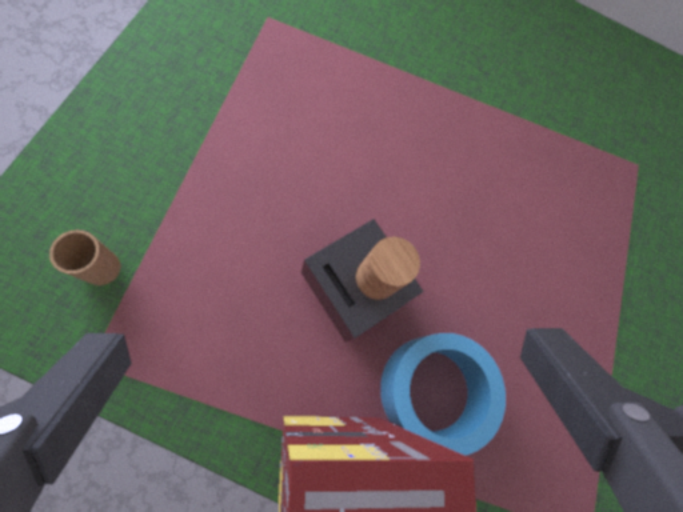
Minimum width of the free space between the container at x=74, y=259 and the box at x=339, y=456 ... 21 cm
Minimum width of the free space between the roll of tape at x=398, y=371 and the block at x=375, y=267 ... 3 cm
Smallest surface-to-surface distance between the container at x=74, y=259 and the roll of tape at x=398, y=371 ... 27 cm
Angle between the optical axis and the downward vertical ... 18 deg
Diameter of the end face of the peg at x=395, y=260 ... 4 cm
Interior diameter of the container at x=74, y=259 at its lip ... 3 cm
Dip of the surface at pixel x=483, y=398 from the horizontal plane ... 89 deg
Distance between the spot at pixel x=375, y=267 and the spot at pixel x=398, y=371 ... 11 cm
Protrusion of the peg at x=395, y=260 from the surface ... 6 cm
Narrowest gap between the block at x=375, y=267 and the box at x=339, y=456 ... 7 cm
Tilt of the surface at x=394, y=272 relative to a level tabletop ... 0 deg
